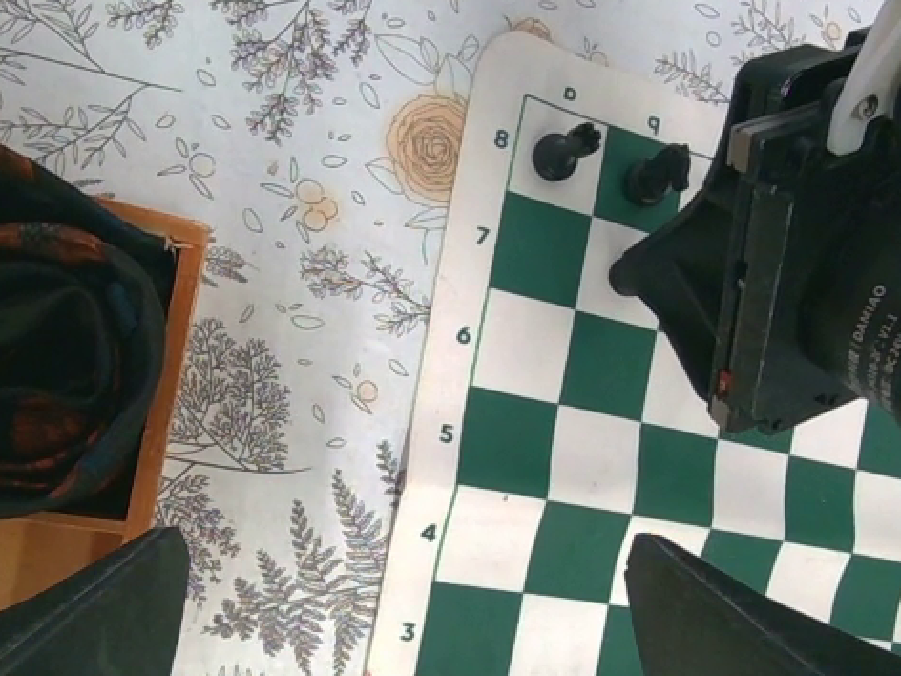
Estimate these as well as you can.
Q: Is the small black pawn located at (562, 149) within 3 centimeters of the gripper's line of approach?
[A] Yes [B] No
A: B
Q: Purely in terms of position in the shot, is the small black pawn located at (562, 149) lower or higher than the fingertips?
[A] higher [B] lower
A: A
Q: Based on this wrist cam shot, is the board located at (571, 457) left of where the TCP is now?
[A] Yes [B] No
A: B
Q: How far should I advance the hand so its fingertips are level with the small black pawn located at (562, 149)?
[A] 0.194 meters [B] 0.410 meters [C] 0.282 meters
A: A
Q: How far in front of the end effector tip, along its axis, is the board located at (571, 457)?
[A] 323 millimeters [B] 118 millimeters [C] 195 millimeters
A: B
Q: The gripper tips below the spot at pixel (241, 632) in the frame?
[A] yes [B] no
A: B
